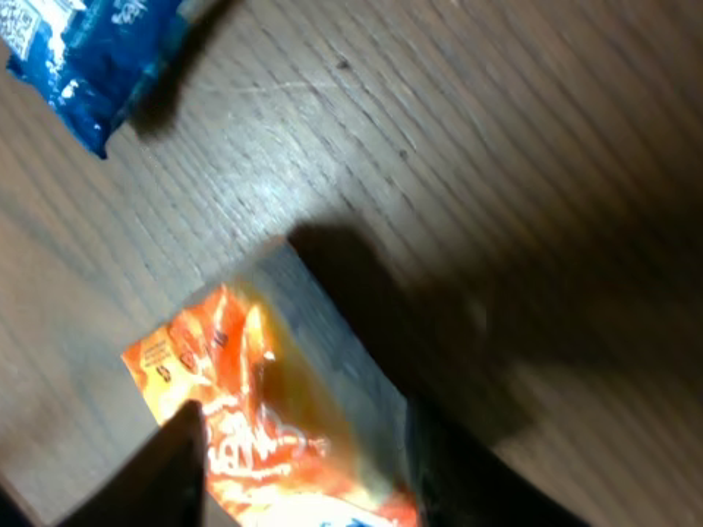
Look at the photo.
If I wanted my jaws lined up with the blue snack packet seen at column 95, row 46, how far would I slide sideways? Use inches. left by 1.5
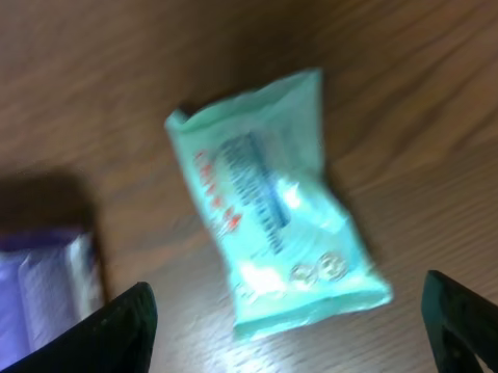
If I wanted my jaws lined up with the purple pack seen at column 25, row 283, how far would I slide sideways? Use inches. left by 4.3
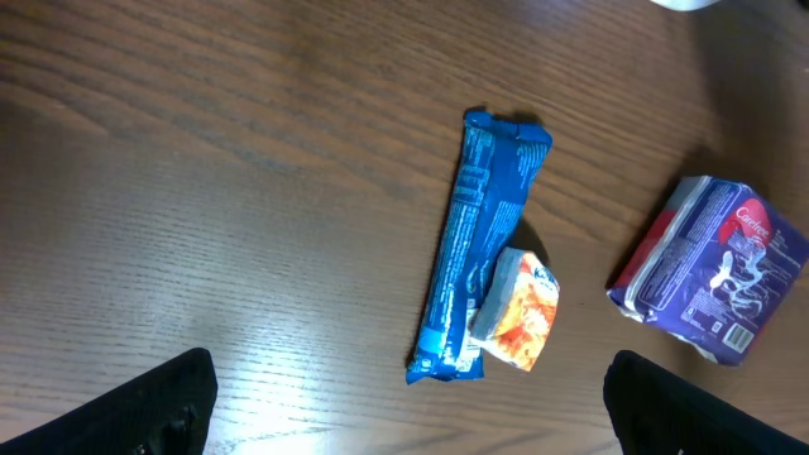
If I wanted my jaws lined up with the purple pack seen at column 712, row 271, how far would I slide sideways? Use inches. right by 9.3
